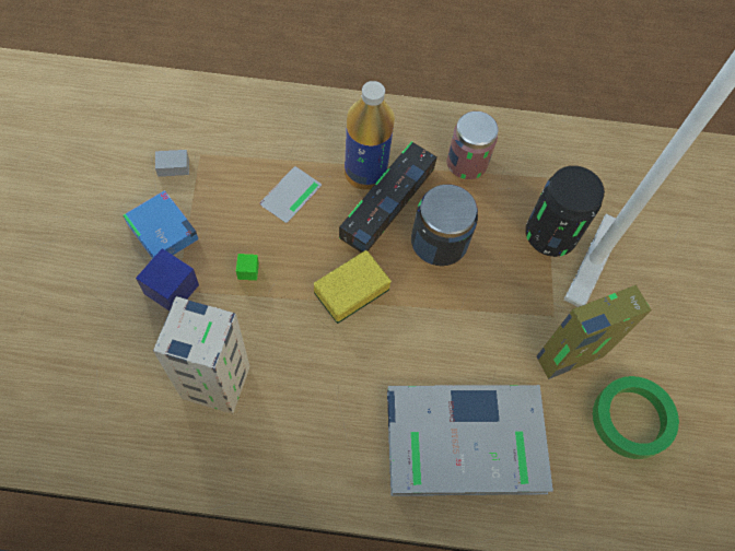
Let me know the depth of the box @ (161, 225). Tell me briefly.
Roughly 110.2 cm from the viewpoint.
distance from camera to the cube @ (247, 267)? Tell me briefly.
Roughly 108.1 cm from the viewpoint.
Along the viewing direction, how far away is the book @ (467, 441)? Tell me briefly.
About 99.8 cm from the camera.
Report the depth value at the surface at (61, 226). Tell me briefly.
Somewhere near 112.4 cm.
Which is closer to the camera if you compare the surface at (357, 149) and the surface at (455, 19)? Answer in a sentence.
I'd say the surface at (357, 149).
What distance separates the surface at (236, 59) from the camera? Tell me briefly.
Maybe 227.4 cm.
What's the depth to the surface at (191, 309)? Tell me briefly.
Approximately 87.3 cm.
Straight-line distance, the book @ (467, 441) to the box @ (161, 225)? Tell me briefly.
Approximately 52.4 cm.
